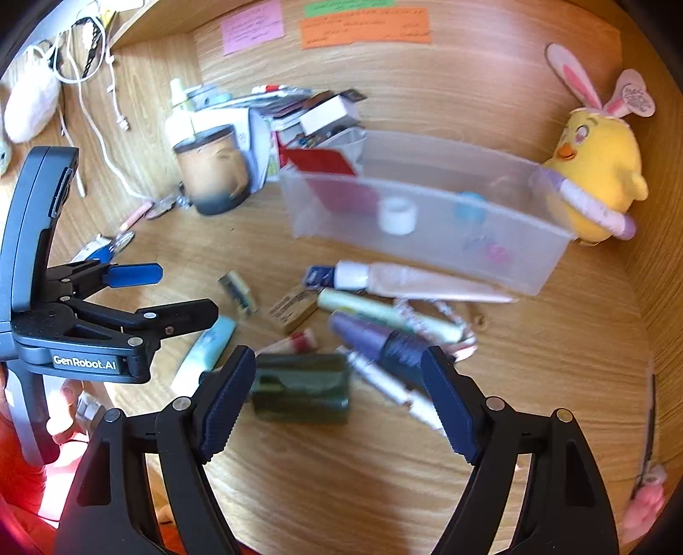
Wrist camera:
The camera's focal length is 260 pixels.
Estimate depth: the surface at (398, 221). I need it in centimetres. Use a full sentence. The surface at (398, 221) lies at roughly 20.7 centimetres from the camera.
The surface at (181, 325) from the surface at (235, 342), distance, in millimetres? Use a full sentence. The vector from the surface at (181, 325) to the surface at (235, 342) has a length of 72 millimetres.
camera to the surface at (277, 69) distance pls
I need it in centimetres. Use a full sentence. Measured from the camera, the surface at (277, 69) is 34.9 centimetres away.
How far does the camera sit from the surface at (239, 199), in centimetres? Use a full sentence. The surface at (239, 199) is at a depth of 34.0 centimetres.
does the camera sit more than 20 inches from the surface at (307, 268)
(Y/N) N
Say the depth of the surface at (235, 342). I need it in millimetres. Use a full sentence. The depth of the surface at (235, 342) is 191 millimetres.
